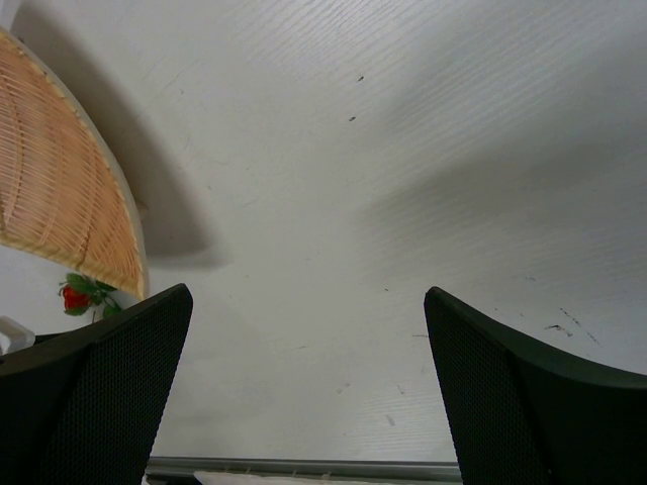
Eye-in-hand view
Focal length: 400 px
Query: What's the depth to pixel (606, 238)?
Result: 8 inches
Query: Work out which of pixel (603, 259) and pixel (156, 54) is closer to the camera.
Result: pixel (603, 259)
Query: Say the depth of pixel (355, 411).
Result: 15 inches
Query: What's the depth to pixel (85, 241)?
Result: 15 inches
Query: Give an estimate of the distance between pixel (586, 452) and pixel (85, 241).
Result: 16 inches
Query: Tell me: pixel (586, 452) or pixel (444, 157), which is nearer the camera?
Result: pixel (586, 452)
